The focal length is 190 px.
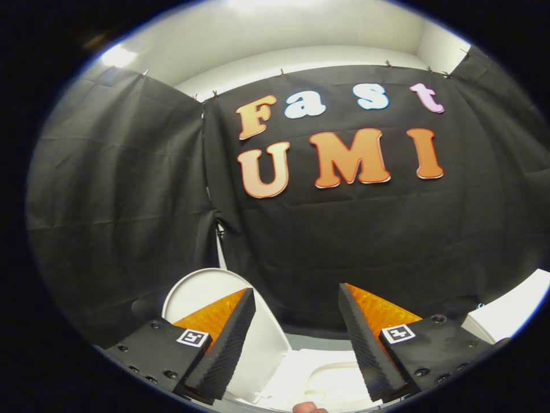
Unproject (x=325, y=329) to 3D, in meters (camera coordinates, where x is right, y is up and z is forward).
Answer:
(0.293, -0.901, 0.922)

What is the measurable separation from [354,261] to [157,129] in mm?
1325

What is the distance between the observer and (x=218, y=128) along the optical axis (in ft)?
3.672

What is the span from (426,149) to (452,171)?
0.186 metres

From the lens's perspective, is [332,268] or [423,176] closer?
[423,176]

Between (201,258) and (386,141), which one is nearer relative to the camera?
(386,141)

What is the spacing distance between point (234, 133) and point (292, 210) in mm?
678

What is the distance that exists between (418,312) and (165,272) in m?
1.384

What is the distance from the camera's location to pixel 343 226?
33.31 inches

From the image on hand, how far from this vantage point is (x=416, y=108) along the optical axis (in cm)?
63.8

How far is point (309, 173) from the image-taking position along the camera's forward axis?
0.905 m

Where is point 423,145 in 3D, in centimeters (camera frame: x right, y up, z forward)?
(69.8, 35.5, 65.1)

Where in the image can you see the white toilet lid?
(211, 292)

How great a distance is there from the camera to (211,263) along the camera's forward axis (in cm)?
103.8

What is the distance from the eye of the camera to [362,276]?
81.0cm

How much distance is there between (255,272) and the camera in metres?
1.113

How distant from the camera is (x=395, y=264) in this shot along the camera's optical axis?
73.5 centimetres

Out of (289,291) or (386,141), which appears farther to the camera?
(289,291)
